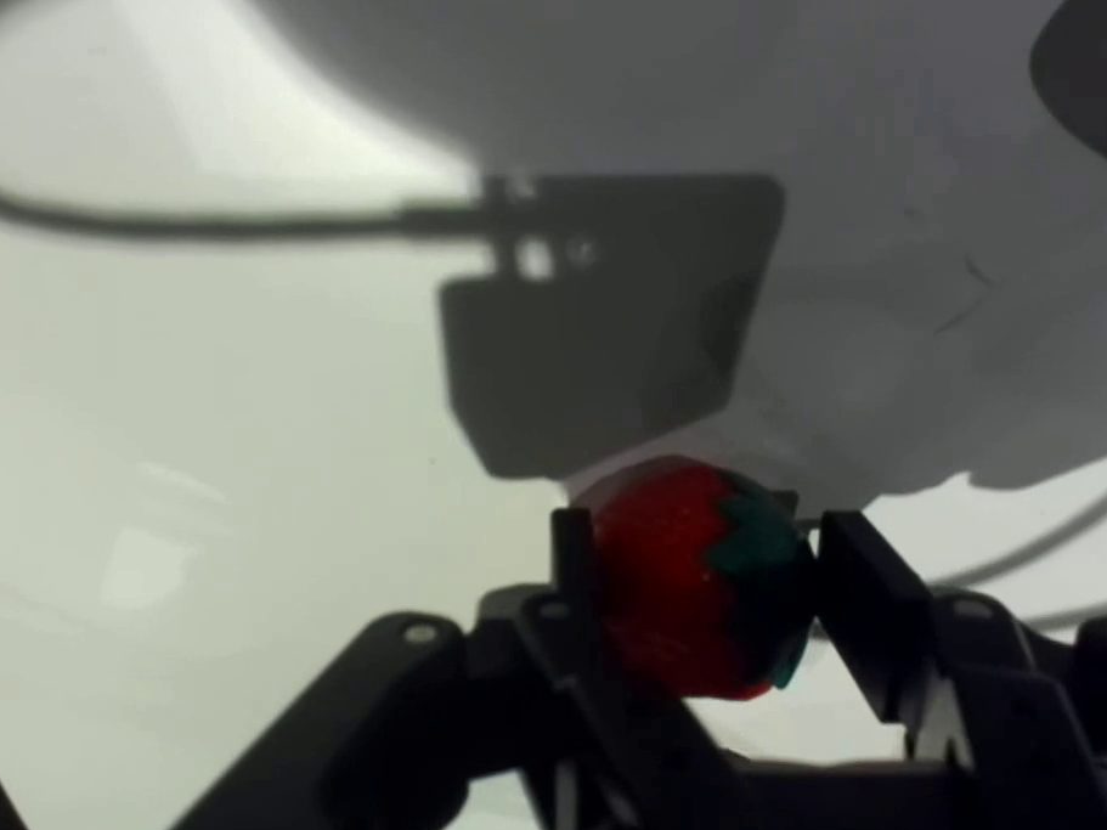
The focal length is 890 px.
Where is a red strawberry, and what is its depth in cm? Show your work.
Pixel: (661, 585)
Opposite edges: (700, 463), (712, 698)
Apparent size = √((712 - 700)² + (698 - 463)²) = 235 px
Actual size ≈ 4.2 cm
Distance = focal length · actual size / apparent size = 890 · 4.2 / 235 = 15.9 cm
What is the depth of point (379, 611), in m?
0.209
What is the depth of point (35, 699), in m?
0.228
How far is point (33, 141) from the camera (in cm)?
15.1
